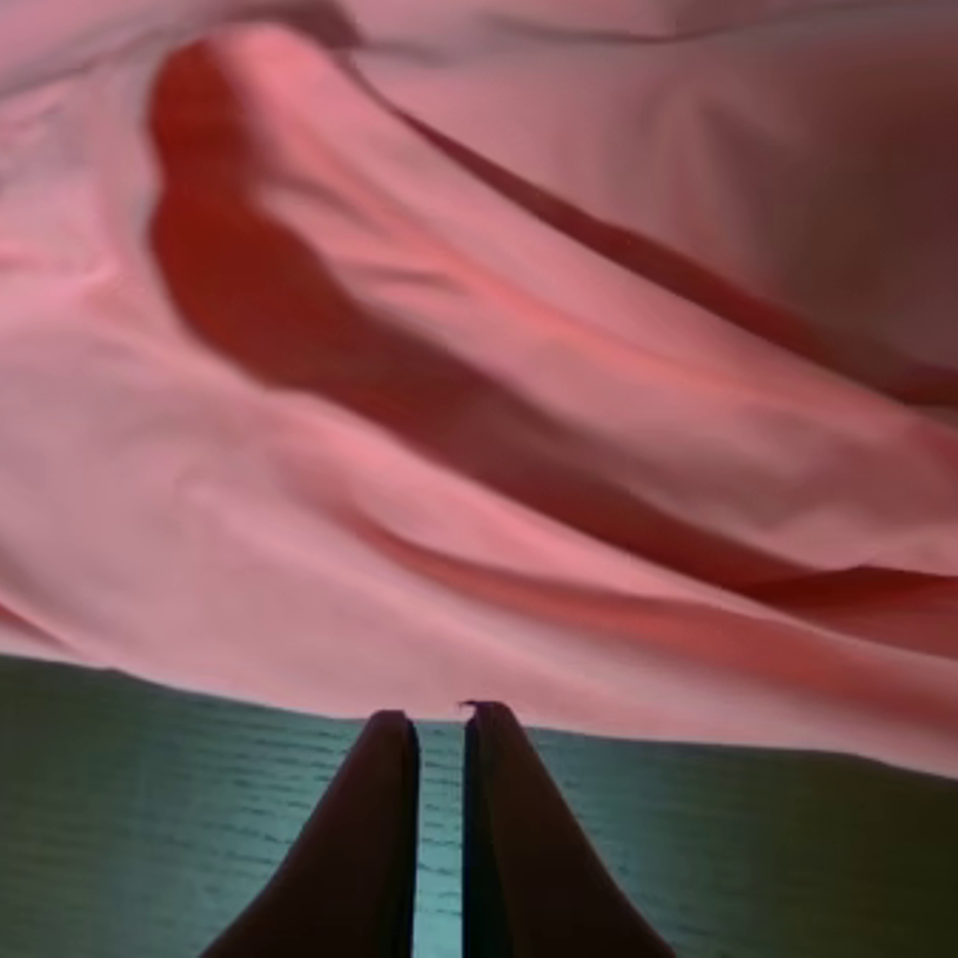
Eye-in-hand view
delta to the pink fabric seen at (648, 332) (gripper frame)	1.8 inches right, 0.3 inches up, 5.1 inches forward.
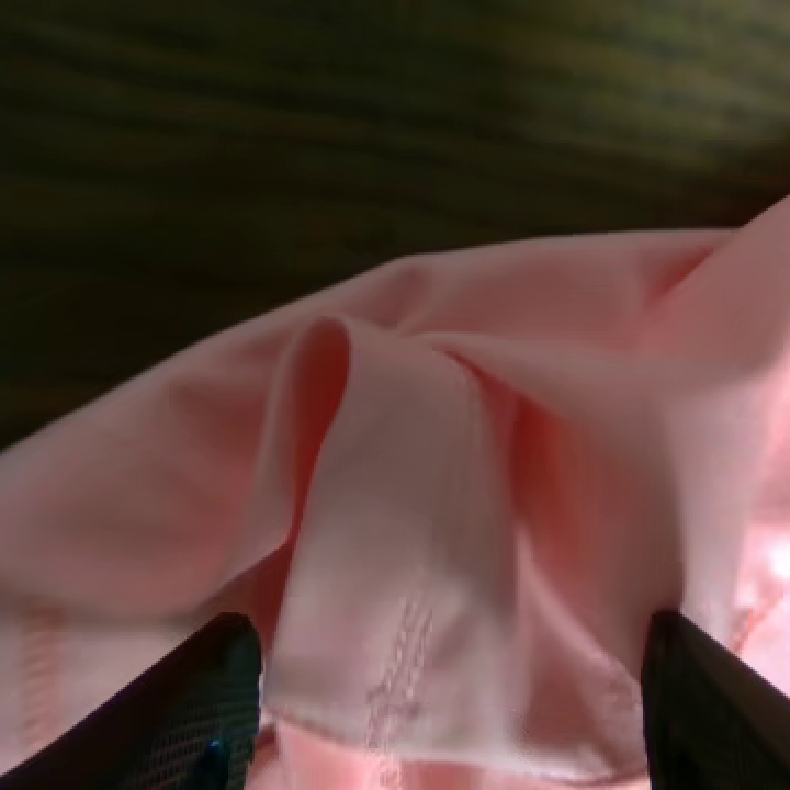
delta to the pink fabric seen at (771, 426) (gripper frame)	2.0 inches right, 0.8 inches up, 0.9 inches forward.
